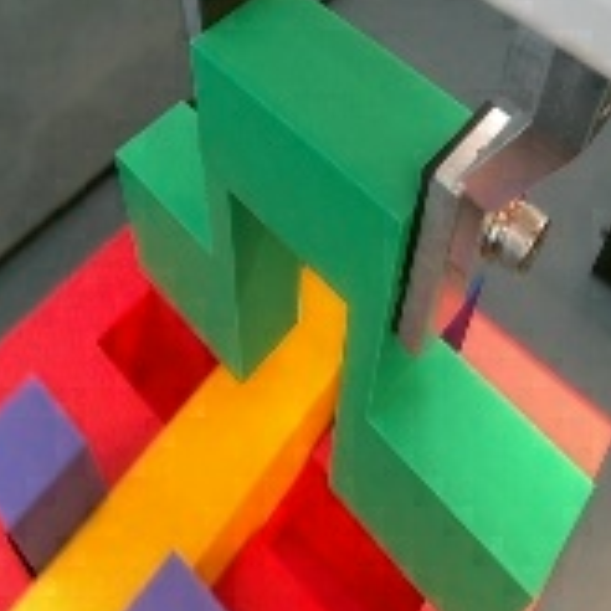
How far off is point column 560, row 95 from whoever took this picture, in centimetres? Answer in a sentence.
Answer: In this image, the depth of point column 560, row 95 is roughly 9.3cm.
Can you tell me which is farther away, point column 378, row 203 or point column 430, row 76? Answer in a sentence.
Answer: Of the pair point column 378, row 203 and point column 430, row 76, the one farther out is point column 430, row 76.
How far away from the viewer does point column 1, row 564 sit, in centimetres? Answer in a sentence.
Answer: The distance from the camera to point column 1, row 564 comes out to 21.5cm.
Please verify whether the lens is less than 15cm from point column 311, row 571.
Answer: No.
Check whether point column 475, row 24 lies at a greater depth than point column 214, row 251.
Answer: Yes.
